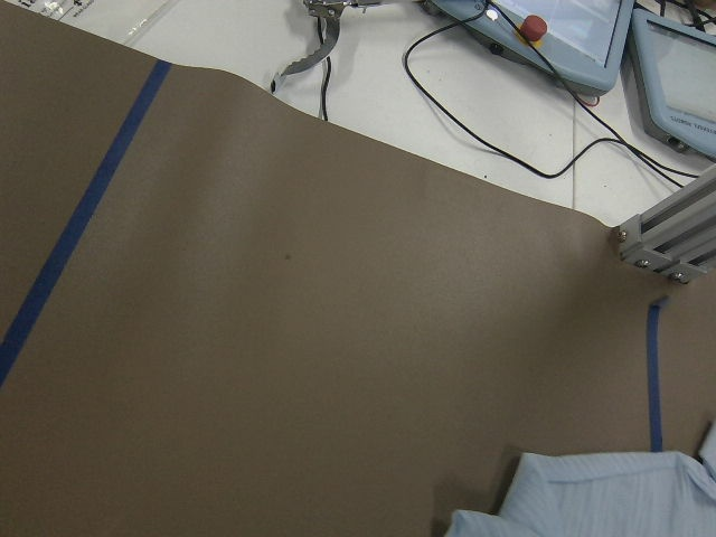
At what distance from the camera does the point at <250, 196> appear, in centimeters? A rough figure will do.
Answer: Around 34 cm.
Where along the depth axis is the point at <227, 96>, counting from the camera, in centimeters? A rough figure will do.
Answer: Its depth is about 36 cm.
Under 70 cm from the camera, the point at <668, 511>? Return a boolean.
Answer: True
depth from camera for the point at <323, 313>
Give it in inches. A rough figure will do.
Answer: Approximately 13 in.
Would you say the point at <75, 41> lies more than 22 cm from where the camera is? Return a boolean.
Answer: True
